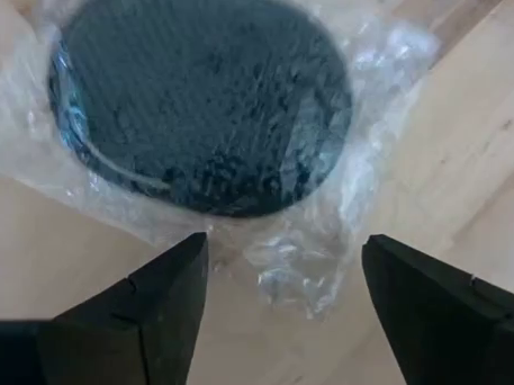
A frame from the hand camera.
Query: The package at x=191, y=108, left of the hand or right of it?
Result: Left.
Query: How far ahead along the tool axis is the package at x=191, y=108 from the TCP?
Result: 1.9 centimetres.
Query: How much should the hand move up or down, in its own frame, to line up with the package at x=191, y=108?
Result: 3.8 centimetres up.
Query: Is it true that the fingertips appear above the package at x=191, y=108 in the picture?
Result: No.
